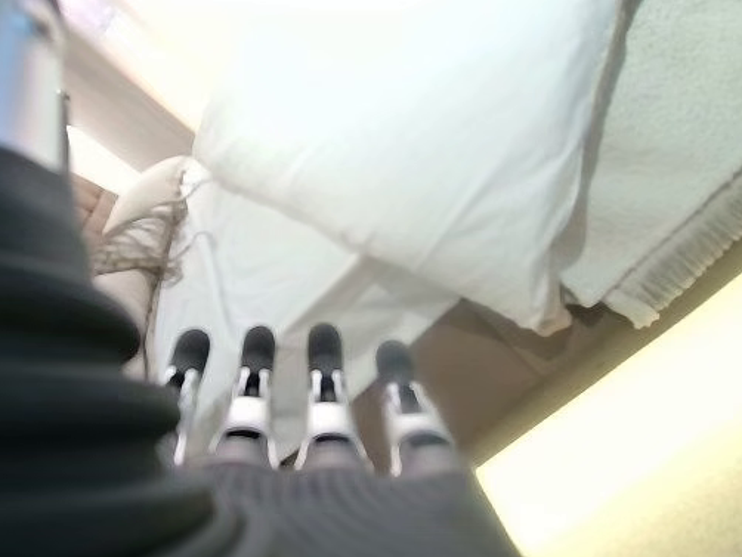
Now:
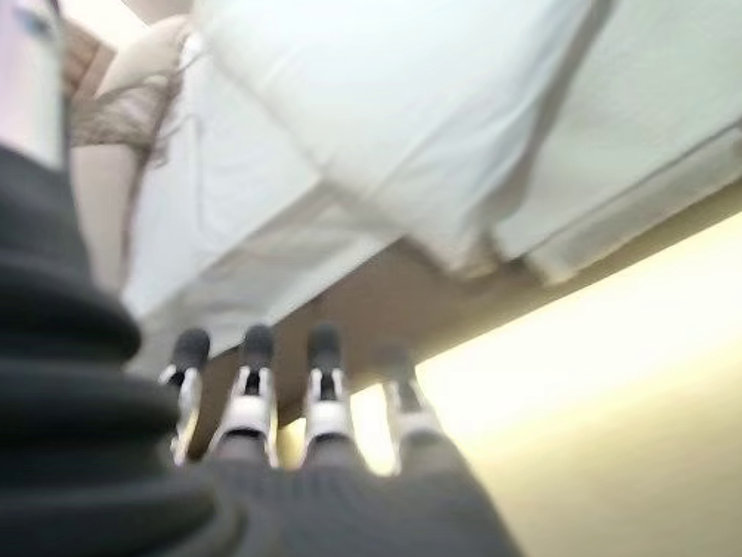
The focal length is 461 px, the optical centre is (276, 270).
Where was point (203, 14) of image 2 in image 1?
[204, 146]
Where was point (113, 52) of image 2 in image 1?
[115, 196]
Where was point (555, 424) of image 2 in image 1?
[681, 498]
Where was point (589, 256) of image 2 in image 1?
[669, 293]
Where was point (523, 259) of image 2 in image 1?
[601, 305]
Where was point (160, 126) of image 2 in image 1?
[169, 249]
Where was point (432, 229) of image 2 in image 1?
[497, 286]
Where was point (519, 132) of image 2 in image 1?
[566, 176]
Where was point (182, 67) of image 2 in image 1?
[184, 196]
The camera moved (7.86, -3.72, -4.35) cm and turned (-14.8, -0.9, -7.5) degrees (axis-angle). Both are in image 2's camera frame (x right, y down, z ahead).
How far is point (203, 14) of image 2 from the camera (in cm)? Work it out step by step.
Same point in image 1: (204, 146)
Lens distortion: small
Without the rotation = (204, 146) rotated by (14.8, 0.9, 7.5) degrees = (231, -3)
Disparity in x = 231 - 203 = 28 px
Pixels from centre = 231 - 276 = -45 px
Depth = (focal length · move right - pixels from centre · move ahead) / disparity = (461 · 7.86 - (-45) · (-4.35)) / 28 = (3623.46 - 195.75) / 28 = 3427.71 / 28 = 122.4 cm
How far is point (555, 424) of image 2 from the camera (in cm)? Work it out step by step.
Same point in image 1: (681, 498)
Lens distortion: too large to triangulate
Estimated depth ≈ 70.9 cm
